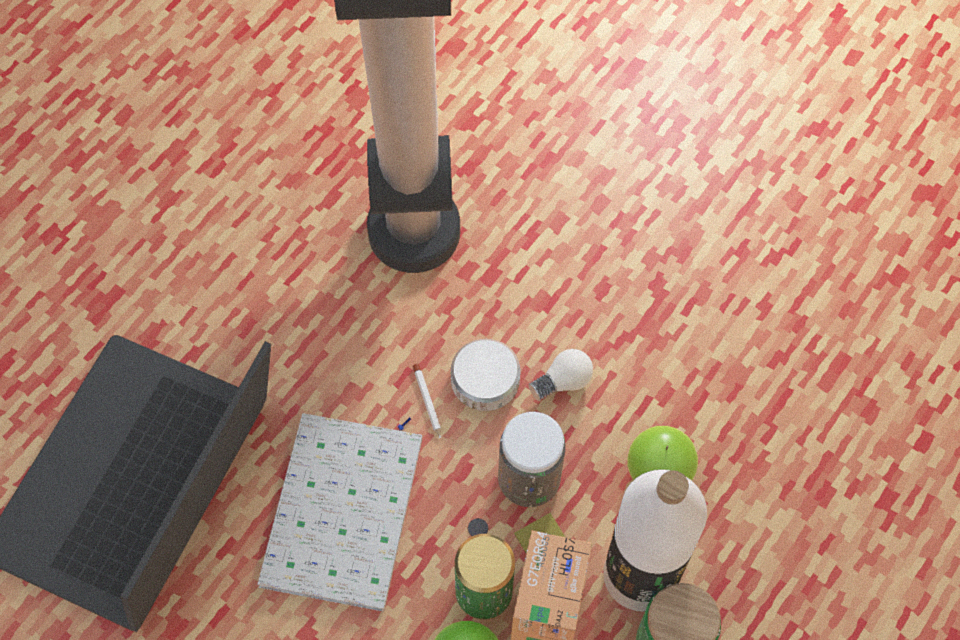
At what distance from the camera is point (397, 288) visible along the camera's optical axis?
1.907 metres

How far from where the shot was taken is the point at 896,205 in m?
1.964

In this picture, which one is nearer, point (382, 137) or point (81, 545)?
point (382, 137)

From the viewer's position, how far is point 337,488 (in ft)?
5.825

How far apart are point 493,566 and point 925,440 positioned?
575 millimetres

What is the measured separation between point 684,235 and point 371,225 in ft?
1.328

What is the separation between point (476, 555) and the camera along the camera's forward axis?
1.630 metres

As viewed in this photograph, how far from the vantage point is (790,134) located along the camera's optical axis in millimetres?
2011

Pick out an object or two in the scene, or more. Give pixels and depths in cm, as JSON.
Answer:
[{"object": "coin", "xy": [477, 527], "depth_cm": 176.9}, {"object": "bottle", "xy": [653, 537], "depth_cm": 151.0}]

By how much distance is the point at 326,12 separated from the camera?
2.094 metres

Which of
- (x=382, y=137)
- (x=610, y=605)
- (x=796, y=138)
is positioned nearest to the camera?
(x=382, y=137)

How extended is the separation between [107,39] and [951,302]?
118.4cm

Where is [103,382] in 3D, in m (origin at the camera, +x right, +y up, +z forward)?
(-0.461, -0.077, 1.836)

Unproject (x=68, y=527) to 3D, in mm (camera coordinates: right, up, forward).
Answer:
(-482, -243, 1756)

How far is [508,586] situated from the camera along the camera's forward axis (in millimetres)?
1640

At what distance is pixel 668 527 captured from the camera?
4.916 ft

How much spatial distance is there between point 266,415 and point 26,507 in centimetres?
30.0

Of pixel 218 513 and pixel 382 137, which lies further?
pixel 218 513
